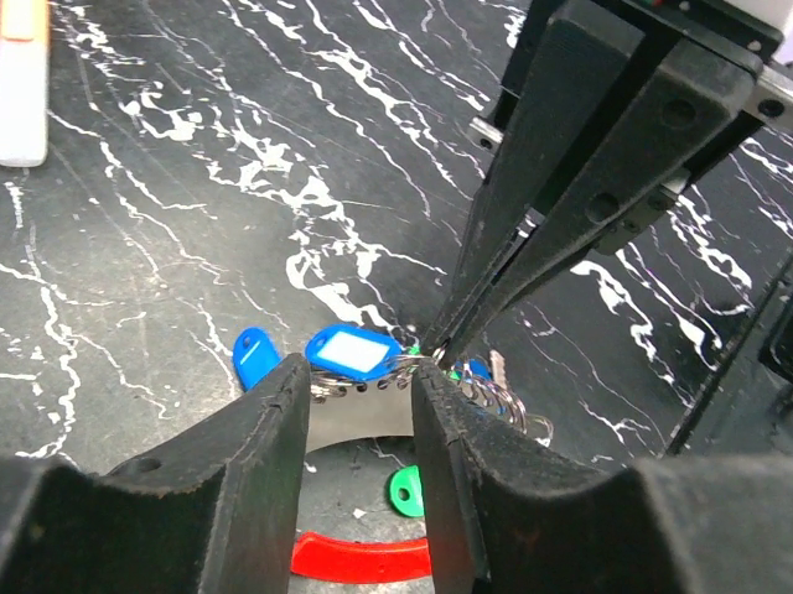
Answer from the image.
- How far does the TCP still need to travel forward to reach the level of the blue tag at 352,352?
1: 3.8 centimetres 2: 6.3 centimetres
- 1
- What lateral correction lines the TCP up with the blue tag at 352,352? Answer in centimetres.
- 0.3 centimetres left
